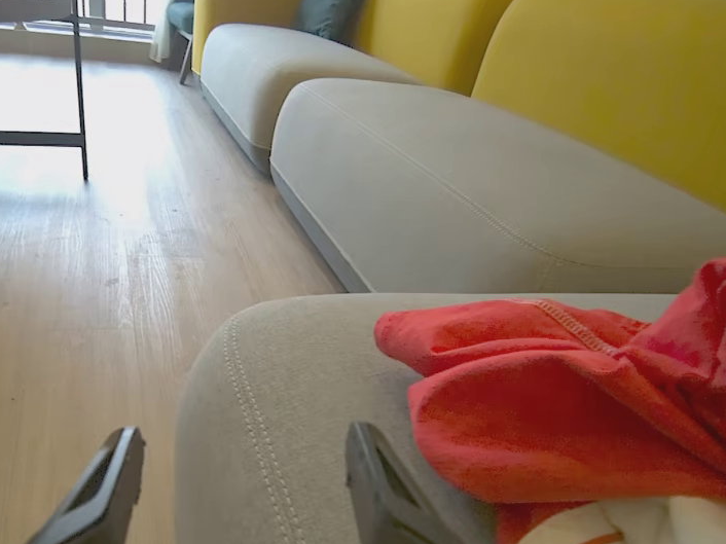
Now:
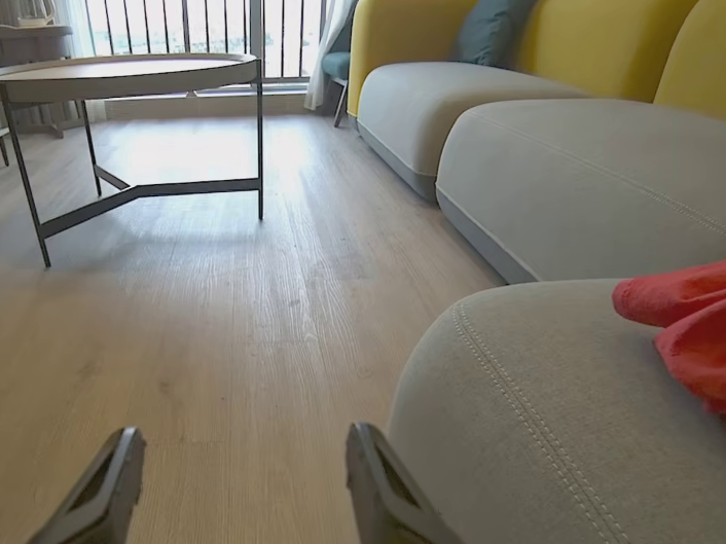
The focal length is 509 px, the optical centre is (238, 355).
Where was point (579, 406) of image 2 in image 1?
[324, 473]
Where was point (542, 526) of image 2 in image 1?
out of view
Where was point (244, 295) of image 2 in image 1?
[54, 270]
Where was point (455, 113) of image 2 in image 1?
[289, 85]
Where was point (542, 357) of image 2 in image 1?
[299, 400]
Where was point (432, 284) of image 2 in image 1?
[258, 265]
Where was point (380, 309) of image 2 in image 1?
[204, 290]
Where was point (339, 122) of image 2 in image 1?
[185, 79]
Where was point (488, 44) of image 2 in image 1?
[329, 16]
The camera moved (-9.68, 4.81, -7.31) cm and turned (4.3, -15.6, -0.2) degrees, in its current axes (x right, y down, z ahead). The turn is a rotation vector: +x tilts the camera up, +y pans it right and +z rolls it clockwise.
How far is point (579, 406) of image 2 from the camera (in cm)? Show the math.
In image 1: (324, 473)
Lens distortion: small
Corrected for the turn = (324, 473) rotated by (-4.3, 15.6, 0.2) degrees = (481, 528)
Disparity in y = 528 - 406 = 122 px
Pixels from centre = 528 - 355 = 173 px
Depth = (focal length × move down - pixels from centre × move ahead) / disparity = (509 × 4.81 - 173 × (-7.31)) / 122 = (2448.29 - (-1264.63)) / 122 = 3712.92 / 122 = 30.4 cm
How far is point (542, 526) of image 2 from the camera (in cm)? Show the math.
In image 1: out of view, so can't triangulate
Depth by eye ≈ 28.4 cm
